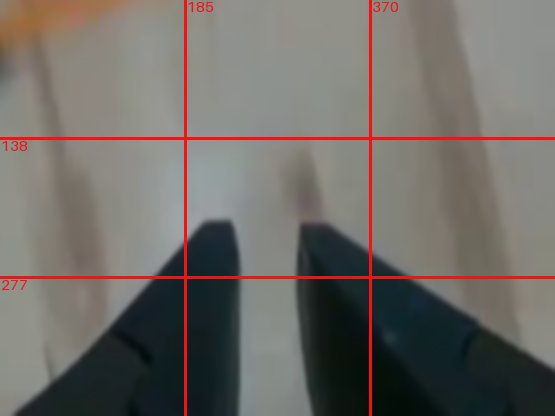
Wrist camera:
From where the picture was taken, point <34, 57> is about 9.7 inches away.
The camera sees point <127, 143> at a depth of 9.6 inches.
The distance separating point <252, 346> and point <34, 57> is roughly 4.3 inches.
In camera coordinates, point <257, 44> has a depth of 9.3 inches.
